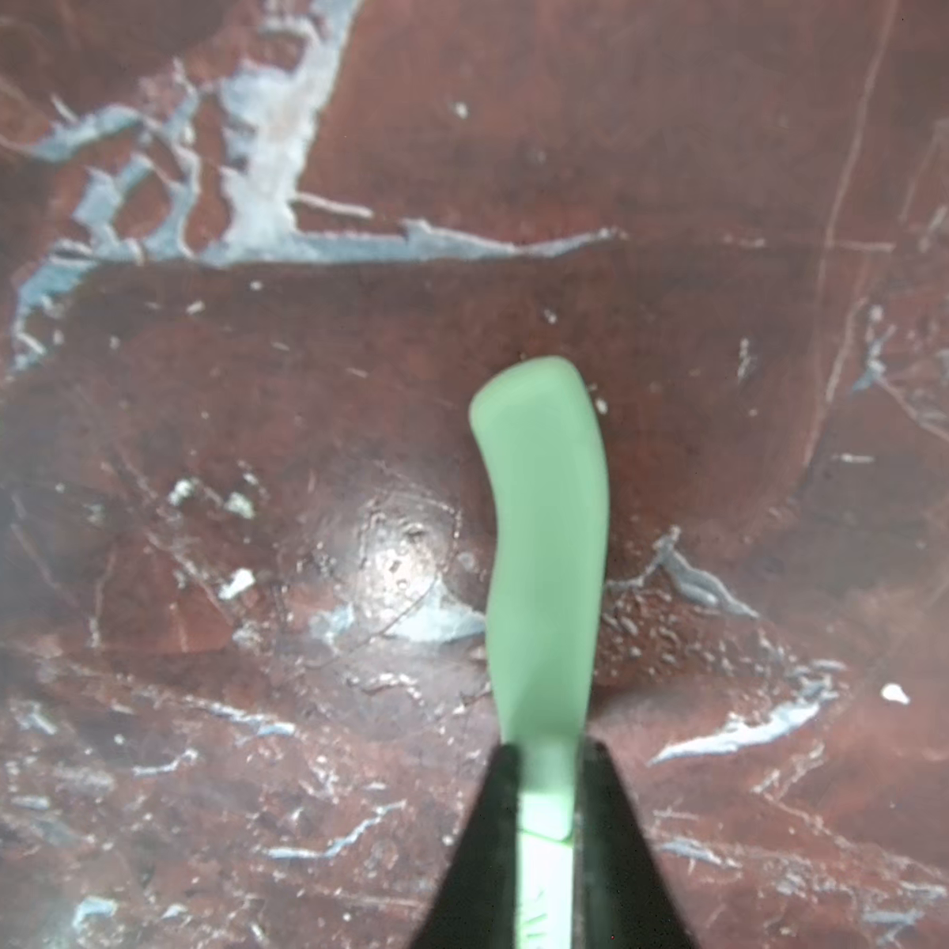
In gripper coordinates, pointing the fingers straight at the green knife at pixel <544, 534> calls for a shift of 0.001 m to the left and 0.039 m up.
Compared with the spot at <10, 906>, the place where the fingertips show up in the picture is higher.
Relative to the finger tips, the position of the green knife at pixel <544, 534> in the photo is higher.
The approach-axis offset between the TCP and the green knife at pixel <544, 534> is 0.011 m.
